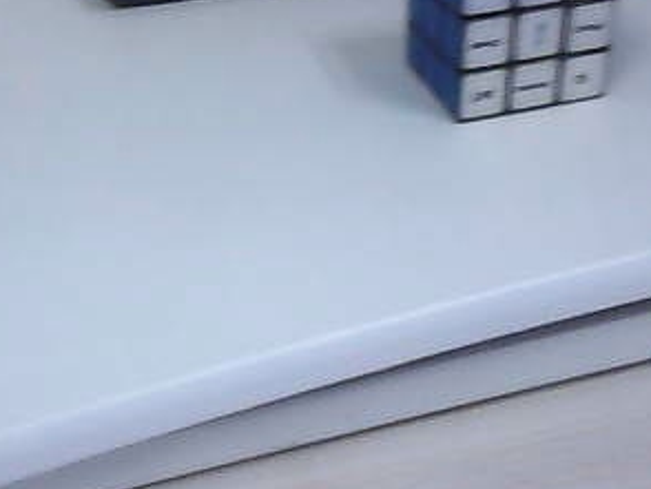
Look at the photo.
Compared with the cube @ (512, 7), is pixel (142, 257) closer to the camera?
Yes
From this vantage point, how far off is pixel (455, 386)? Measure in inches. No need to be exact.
12 inches
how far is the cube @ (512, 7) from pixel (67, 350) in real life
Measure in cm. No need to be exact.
19 centimetres
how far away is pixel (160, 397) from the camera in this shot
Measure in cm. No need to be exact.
25 centimetres
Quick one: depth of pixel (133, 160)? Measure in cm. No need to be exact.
34 centimetres
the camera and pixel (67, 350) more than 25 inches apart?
No
